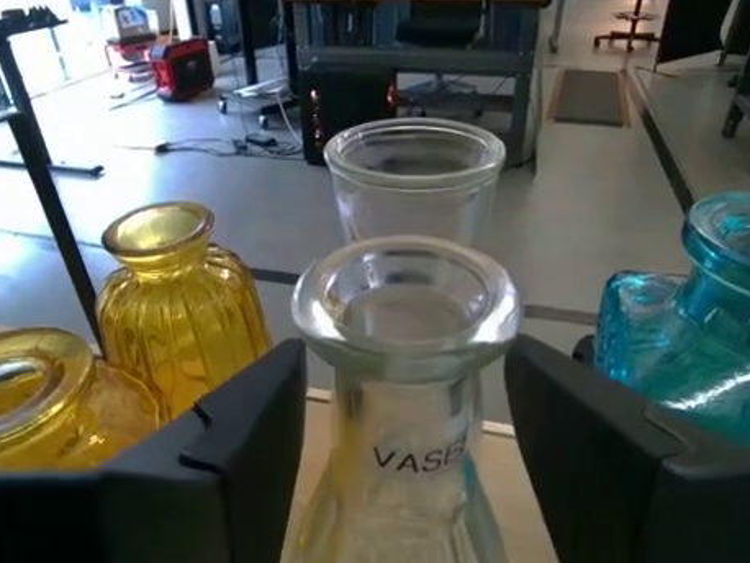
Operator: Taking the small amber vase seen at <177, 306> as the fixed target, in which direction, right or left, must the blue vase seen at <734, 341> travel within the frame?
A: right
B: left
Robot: B: left
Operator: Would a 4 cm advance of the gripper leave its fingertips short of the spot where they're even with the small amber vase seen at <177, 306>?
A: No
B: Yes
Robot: B: Yes
